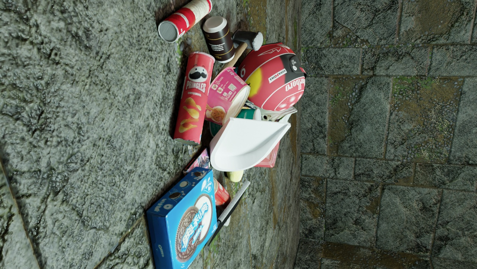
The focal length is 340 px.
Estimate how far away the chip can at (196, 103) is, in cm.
87.7
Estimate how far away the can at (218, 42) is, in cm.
102.0
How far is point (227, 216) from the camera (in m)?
1.122
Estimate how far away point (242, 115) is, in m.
1.050
